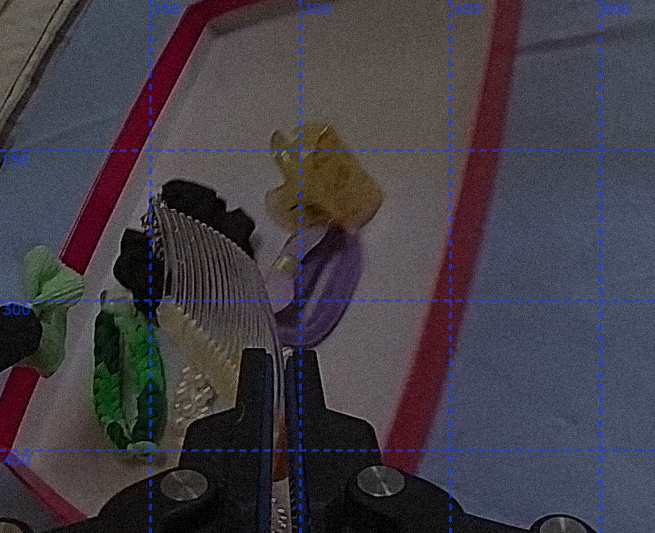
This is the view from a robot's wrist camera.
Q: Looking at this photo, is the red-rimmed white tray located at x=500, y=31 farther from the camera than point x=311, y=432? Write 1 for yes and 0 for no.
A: 1
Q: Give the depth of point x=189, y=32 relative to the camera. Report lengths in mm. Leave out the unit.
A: 338
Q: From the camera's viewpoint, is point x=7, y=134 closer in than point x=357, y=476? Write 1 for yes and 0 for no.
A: 0
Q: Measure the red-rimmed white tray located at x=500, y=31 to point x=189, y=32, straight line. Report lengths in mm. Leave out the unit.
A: 215
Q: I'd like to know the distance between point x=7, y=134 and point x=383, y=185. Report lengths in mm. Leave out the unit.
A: 452
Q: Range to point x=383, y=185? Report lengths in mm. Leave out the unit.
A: 223
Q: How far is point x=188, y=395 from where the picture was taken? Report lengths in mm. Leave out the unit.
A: 228
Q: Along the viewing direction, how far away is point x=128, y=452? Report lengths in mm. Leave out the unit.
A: 222
